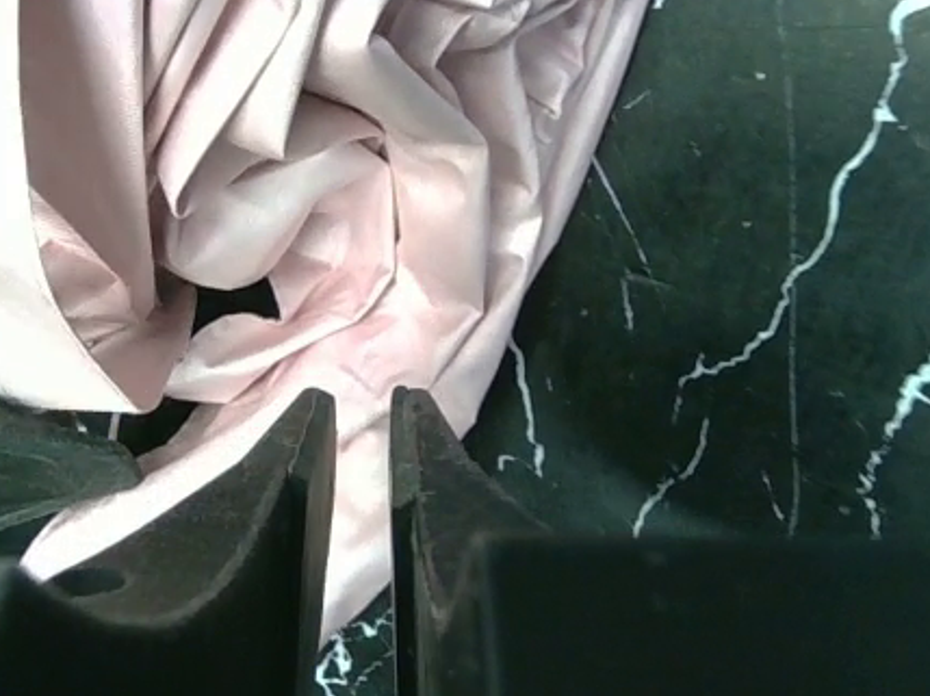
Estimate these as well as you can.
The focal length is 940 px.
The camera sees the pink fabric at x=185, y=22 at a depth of 11.8 centimetres.
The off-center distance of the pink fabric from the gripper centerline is 2.0 centimetres left.
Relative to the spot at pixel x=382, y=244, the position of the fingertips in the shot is lower.
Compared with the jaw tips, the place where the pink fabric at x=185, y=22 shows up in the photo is higher.
